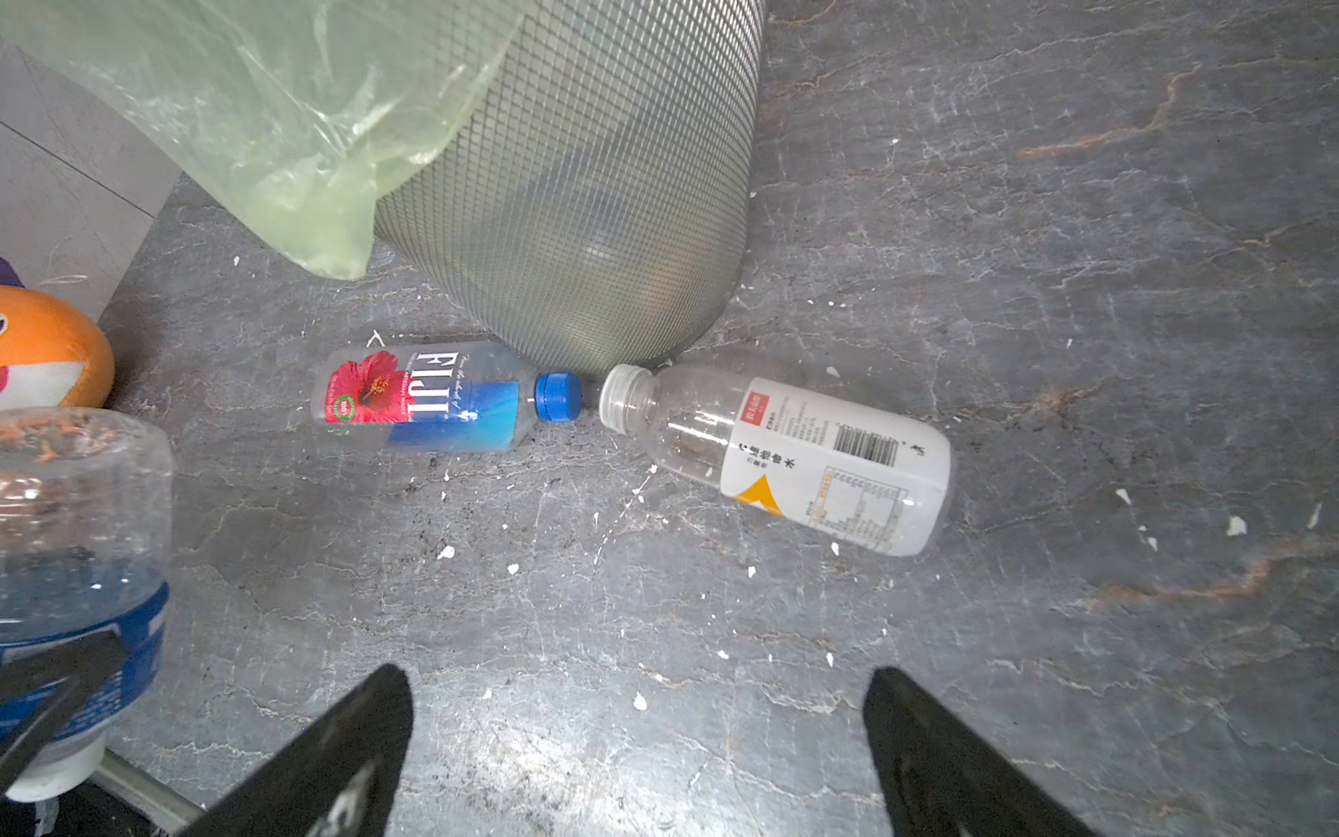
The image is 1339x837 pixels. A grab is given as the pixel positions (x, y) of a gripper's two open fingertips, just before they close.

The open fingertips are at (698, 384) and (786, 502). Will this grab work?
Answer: No

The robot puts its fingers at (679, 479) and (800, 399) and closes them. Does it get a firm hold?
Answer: No

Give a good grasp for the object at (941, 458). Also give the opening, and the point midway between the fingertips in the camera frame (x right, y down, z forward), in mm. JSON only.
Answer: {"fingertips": [[725, 518], [775, 373]], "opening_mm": 84, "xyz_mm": [60, 13, 267]}

